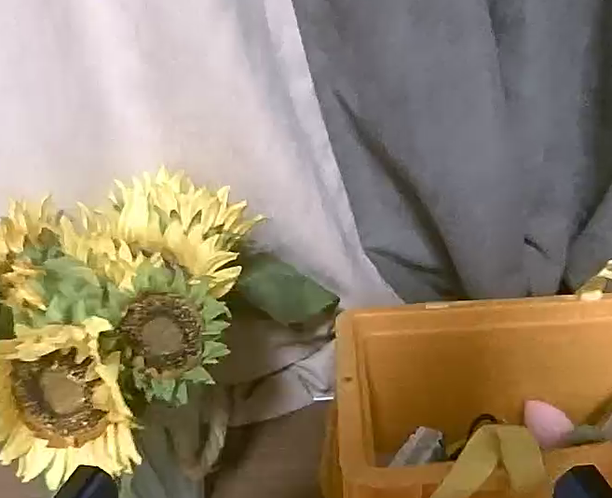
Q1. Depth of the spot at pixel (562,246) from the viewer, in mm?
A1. 495 millimetres, roughly.

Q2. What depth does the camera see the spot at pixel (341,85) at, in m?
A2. Approximately 0.476 metres.

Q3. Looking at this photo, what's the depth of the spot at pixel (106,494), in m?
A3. It's 0.097 metres away.

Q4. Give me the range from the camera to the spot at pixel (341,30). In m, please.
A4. Estimated at 0.442 metres.

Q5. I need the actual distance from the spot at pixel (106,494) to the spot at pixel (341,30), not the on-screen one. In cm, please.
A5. Straight line: 41.6 centimetres.

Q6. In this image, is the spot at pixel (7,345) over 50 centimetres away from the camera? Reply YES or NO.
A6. NO

